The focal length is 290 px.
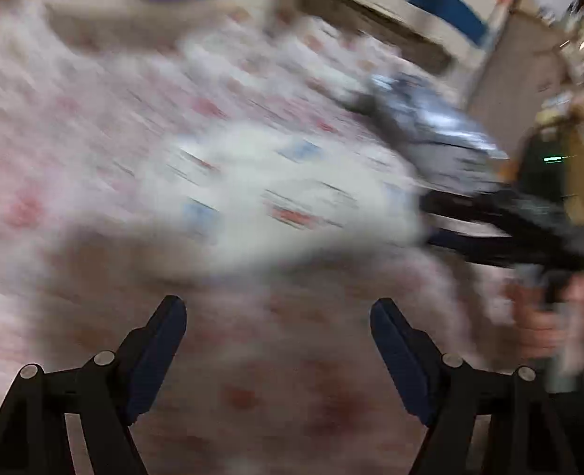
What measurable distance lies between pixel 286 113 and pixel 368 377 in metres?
0.34

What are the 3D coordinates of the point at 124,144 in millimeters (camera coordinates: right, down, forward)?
(-146, -80, 212)

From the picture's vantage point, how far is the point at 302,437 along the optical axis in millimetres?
125

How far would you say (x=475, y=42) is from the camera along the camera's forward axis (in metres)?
0.41

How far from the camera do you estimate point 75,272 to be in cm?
12.8

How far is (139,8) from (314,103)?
332 millimetres

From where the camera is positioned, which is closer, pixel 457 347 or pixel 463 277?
pixel 457 347

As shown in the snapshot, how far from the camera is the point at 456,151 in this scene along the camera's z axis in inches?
15.06

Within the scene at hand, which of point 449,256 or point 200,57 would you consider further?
point 200,57

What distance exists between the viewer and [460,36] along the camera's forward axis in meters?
0.39

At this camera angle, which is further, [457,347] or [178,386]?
[457,347]

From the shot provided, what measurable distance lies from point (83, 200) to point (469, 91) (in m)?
0.84

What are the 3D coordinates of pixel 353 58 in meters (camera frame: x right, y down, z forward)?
(0.114, -0.315, 0.436)

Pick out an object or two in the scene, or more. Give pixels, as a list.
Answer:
- pants (277, 200)

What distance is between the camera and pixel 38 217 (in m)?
0.14

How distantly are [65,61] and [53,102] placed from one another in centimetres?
9.5

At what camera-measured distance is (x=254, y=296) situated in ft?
0.56

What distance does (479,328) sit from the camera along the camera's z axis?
9.47 inches
